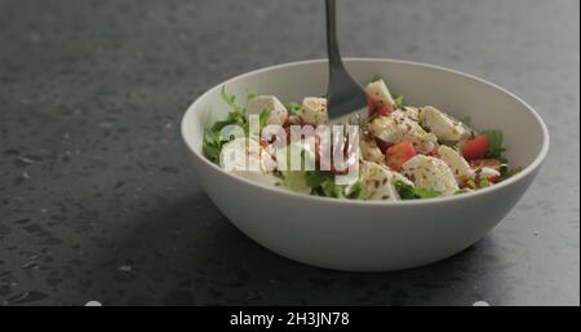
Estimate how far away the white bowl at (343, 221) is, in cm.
65.8
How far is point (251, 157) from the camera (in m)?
0.701
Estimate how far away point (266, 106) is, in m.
0.772
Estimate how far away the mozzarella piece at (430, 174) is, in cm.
69.4
